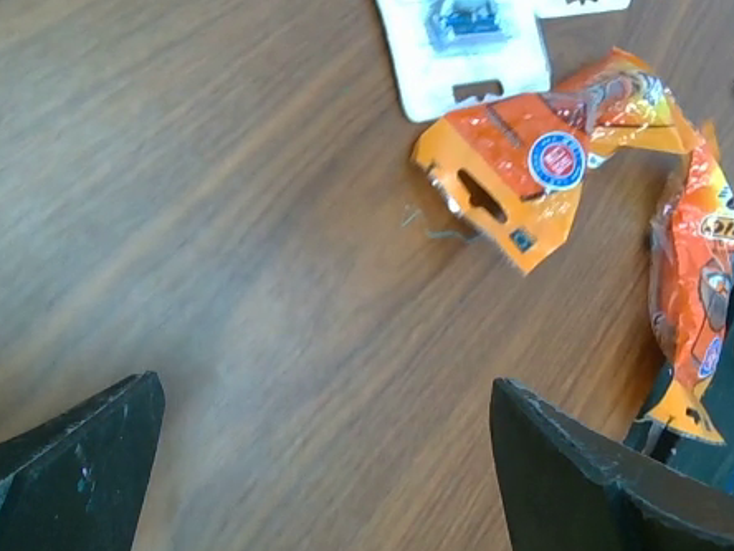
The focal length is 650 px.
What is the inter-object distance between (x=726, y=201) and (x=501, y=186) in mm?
188

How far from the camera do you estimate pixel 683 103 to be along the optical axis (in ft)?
1.401

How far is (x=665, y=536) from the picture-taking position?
6.7 cm

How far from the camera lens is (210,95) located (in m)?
0.223

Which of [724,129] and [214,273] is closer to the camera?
[214,273]

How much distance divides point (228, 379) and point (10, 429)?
0.067 m

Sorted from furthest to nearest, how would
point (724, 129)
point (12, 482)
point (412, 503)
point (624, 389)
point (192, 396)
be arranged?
point (724, 129) > point (624, 389) > point (412, 503) > point (192, 396) > point (12, 482)

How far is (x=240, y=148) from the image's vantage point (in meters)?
0.227

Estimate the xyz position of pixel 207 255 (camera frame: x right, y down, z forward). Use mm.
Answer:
(-54, -7, 216)

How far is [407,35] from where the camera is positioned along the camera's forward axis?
0.279 metres

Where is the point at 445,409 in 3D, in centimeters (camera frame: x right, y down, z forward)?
(3.3, 5.7, 27.3)

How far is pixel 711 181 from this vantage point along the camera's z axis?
0.370m

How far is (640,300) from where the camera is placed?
371mm

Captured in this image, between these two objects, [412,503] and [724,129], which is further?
[724,129]

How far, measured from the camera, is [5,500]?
8.1 cm

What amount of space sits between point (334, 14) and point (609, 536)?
0.230 m

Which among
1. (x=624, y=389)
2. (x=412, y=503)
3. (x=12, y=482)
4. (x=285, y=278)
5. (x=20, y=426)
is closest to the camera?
(x=12, y=482)

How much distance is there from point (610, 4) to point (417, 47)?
0.171m

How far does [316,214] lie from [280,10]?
0.078m

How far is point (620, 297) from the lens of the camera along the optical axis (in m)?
0.360

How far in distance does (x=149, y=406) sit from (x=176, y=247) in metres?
0.080

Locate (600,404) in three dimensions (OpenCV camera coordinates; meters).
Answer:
(0.123, 0.068, 0.339)

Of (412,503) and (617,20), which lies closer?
(412,503)
